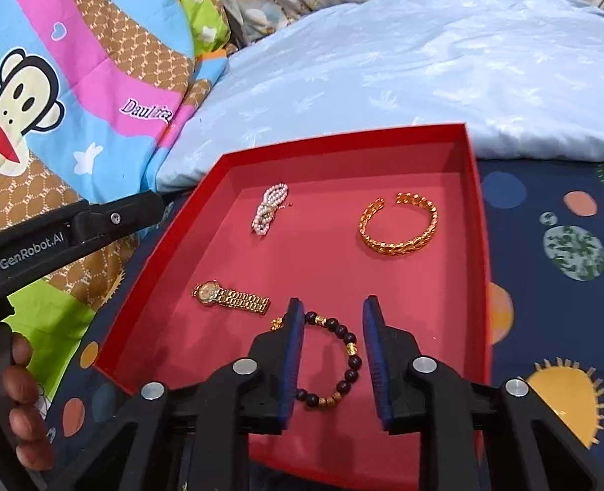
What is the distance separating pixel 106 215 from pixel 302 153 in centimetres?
19.4

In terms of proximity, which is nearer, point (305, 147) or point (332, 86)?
point (305, 147)

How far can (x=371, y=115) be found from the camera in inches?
11.06

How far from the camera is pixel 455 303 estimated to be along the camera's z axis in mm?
167

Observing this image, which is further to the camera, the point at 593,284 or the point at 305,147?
the point at 305,147

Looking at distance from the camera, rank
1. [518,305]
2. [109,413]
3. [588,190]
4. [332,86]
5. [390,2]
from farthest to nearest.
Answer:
1. [390,2]
2. [332,86]
3. [109,413]
4. [588,190]
5. [518,305]

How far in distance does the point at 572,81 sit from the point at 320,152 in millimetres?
321

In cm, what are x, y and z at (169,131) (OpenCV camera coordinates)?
(-21.5, -17.7, 43.4)

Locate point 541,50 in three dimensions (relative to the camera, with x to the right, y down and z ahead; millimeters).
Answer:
(353, -294, 283)

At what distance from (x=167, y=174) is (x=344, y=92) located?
0.820ft

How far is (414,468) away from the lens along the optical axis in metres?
0.117

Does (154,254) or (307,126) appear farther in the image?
(307,126)

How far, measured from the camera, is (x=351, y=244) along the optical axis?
23.0cm

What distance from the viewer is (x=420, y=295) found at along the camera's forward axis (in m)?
0.181

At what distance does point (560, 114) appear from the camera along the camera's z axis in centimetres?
18.7

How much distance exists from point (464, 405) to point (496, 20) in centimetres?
70.9

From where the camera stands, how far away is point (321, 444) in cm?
14.3

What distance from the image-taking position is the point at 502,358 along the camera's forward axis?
134 mm

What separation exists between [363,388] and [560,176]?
0.767 ft

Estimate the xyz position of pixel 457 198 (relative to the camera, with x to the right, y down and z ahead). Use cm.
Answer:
(12.2, -3.6, 21.7)

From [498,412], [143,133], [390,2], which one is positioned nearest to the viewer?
[498,412]

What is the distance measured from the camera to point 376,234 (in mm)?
226

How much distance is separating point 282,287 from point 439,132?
0.563 ft
